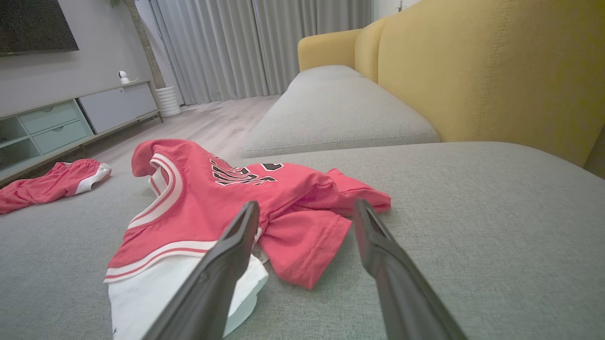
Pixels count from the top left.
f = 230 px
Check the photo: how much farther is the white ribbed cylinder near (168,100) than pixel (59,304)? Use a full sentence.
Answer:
In this image, the white ribbed cylinder near (168,100) is behind pixel (59,304) by roughly 110.6 inches.
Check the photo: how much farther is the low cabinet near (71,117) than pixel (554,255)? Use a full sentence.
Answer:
In this image, the low cabinet near (71,117) is behind pixel (554,255) by roughly 63.6 inches.
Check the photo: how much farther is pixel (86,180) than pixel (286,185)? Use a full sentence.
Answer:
In this image, pixel (86,180) is behind pixel (286,185) by roughly 7.1 inches.
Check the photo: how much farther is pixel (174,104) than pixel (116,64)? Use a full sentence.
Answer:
In this image, pixel (174,104) is behind pixel (116,64) by roughly 21.6 inches.
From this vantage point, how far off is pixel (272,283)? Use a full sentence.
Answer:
Pixel (272,283) appears at a camera distance of 7.7 inches.
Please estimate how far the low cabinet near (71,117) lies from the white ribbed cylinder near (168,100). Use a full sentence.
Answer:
The real-world distance between the low cabinet near (71,117) and the white ribbed cylinder near (168,100) is approximately 53.2 inches.
